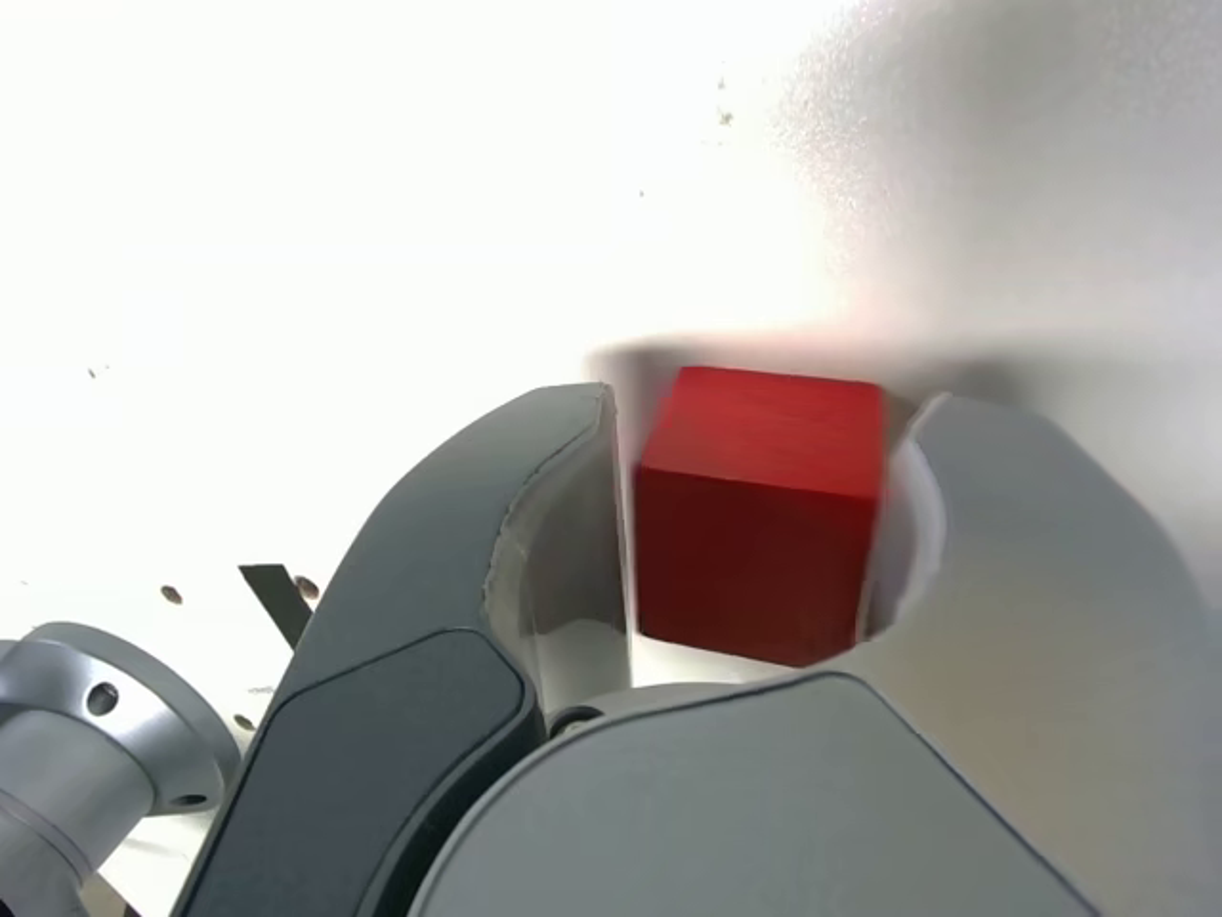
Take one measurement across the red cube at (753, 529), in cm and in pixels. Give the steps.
Actual span ≈ 5.4 cm
Edge pixels: (741, 656), (770, 373)
Apparent span = √((770 − 741)² + (656 − 373)²) = 284 px
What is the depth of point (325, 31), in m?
0.141
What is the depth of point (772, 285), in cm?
14.1
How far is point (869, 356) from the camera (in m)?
0.143
